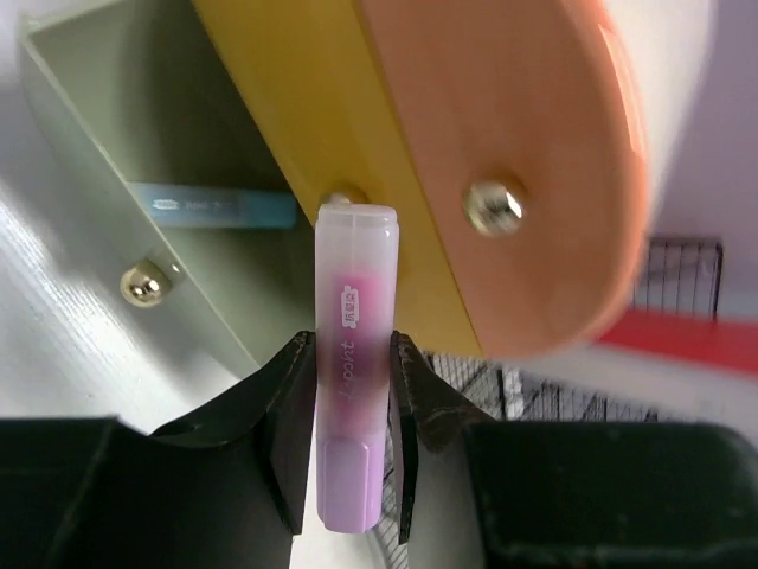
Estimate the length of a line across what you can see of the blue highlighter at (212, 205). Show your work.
Physical size ≈ 2.3 cm
Edge pixels: (211, 227), (214, 187)
Apparent size = sqrt((214 - 211)^2 + (227 - 187)^2) = 40 px
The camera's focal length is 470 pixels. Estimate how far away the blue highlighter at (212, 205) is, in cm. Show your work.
Depth = focal length * physical size / apparent size = 470 * 2.3 / 40 = 27.0 cm
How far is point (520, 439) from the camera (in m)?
0.033
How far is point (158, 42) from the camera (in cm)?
21.0
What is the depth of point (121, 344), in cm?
27.8
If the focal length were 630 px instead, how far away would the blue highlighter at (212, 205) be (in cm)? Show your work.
Depth = focal length * physical size / apparent size = 630 * 2.3 / 40 = 36.2 cm
